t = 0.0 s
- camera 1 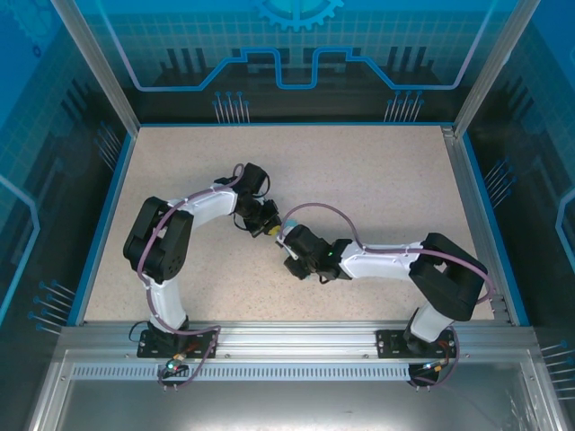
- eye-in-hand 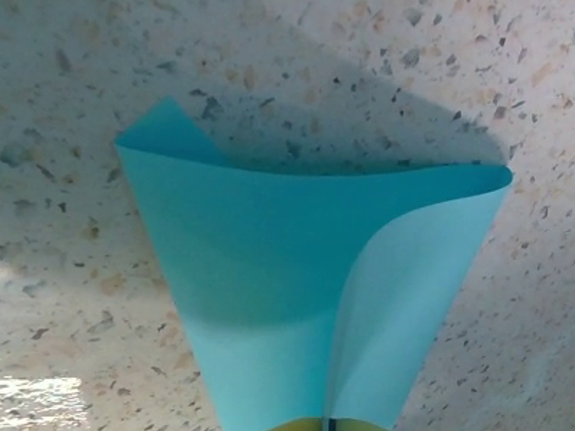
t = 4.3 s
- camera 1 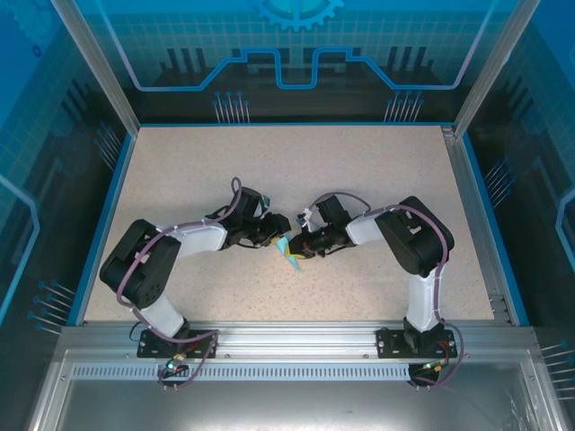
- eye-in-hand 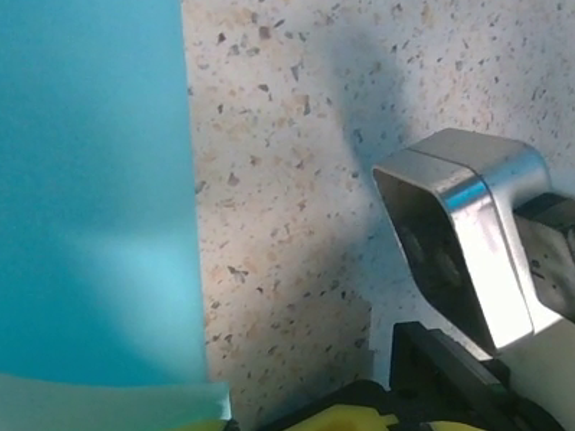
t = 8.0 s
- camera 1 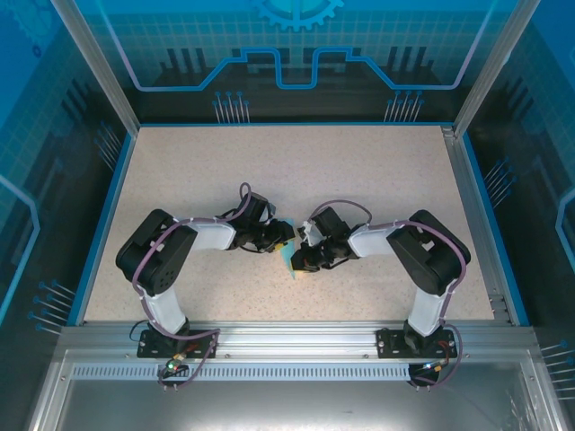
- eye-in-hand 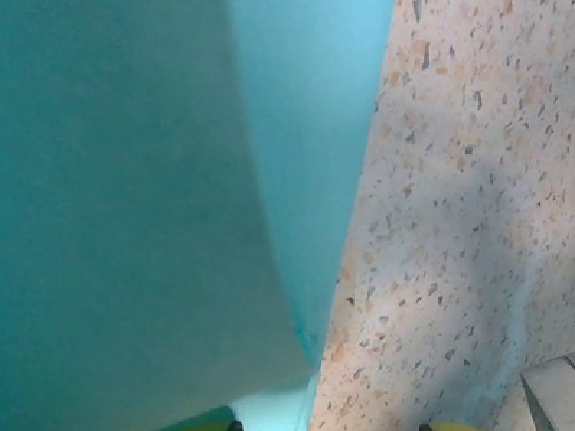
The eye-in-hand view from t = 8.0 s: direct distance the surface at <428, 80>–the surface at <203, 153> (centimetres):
5.2
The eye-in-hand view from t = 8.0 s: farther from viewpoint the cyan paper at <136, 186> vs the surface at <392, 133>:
surface at <392, 133>
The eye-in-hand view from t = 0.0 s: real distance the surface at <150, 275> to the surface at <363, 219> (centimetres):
4.2
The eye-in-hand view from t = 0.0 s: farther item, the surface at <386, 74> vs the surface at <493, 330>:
surface at <493, 330>
